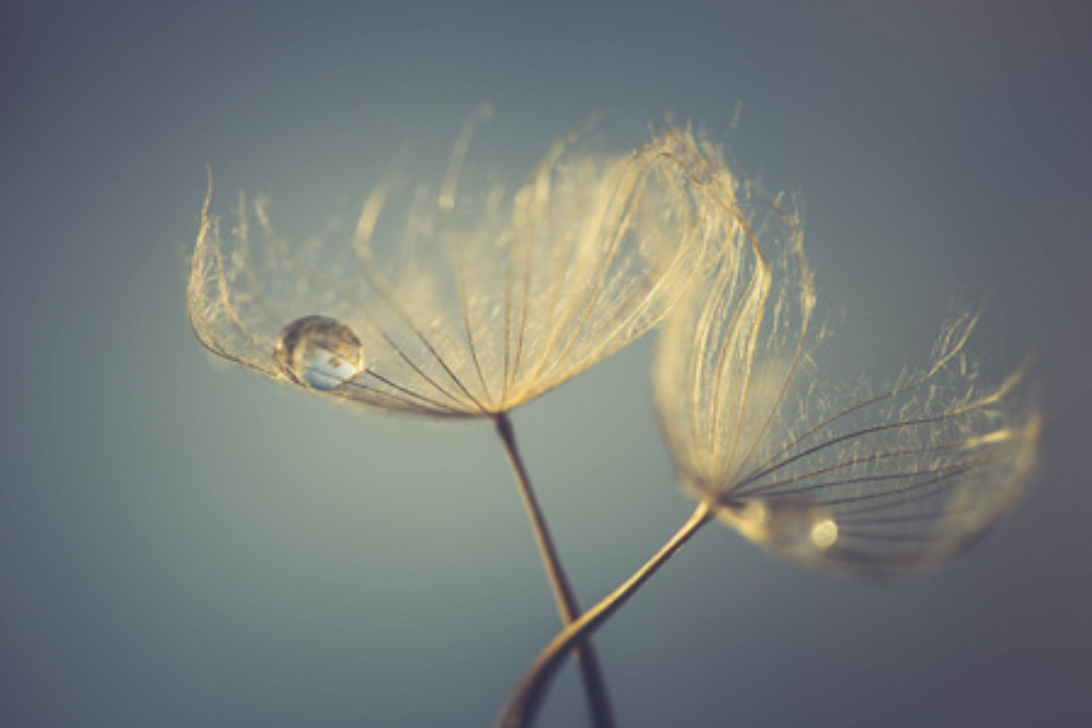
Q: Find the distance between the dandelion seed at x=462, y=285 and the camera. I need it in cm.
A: The dandelion seed at x=462, y=285 sits about 3.1 centimetres away.
